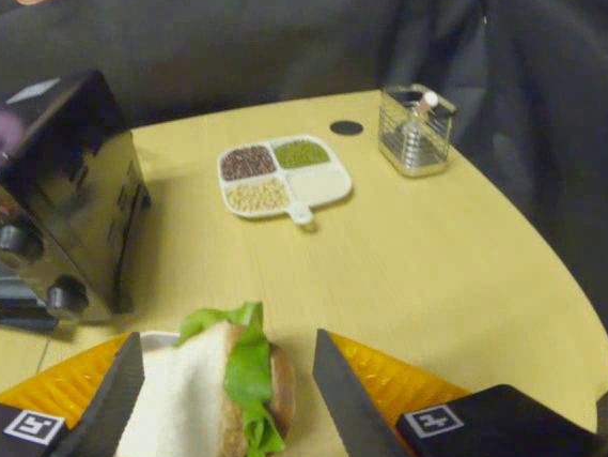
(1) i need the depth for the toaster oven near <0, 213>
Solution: Roughly 6.2 in.
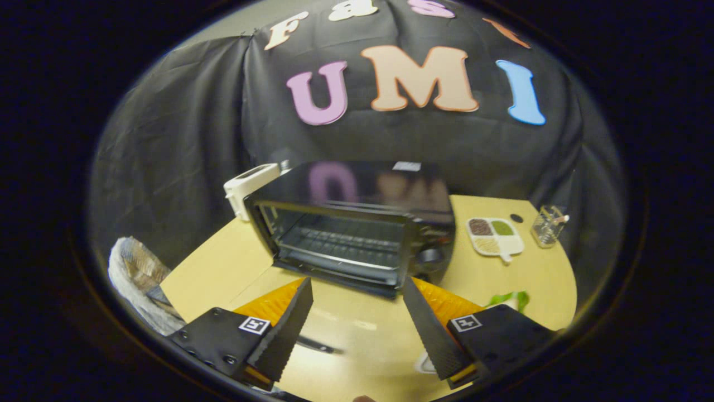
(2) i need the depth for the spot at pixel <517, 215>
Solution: Roughly 17.1 in.
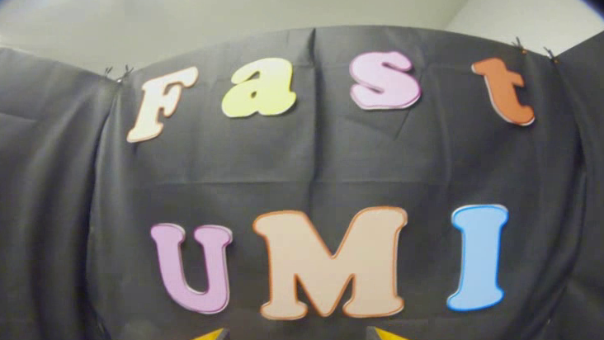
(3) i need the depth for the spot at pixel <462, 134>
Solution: Roughly 24.4 in.
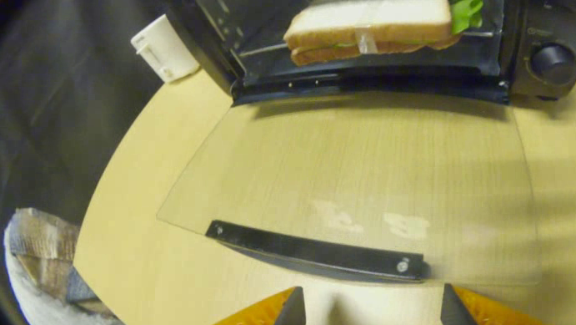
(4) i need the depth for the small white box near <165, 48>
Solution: Roughly 16.8 in.
